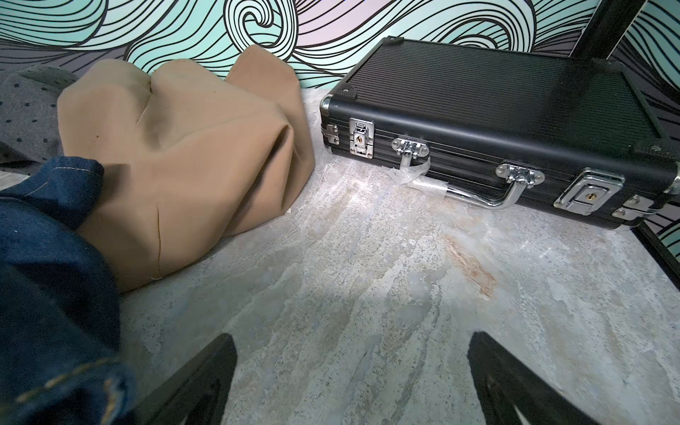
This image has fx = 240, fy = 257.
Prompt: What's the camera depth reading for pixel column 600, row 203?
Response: 19 cm

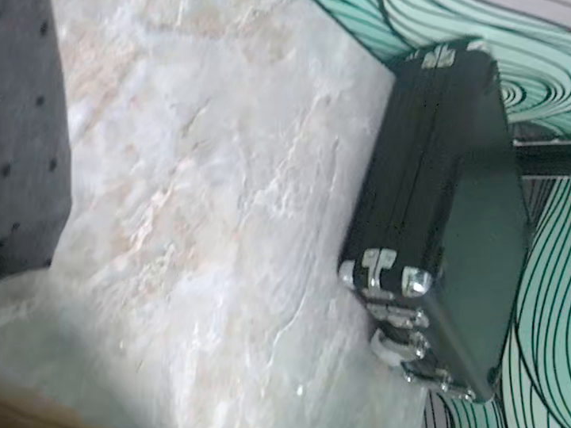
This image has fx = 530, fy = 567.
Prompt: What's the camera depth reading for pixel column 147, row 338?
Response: 27 cm

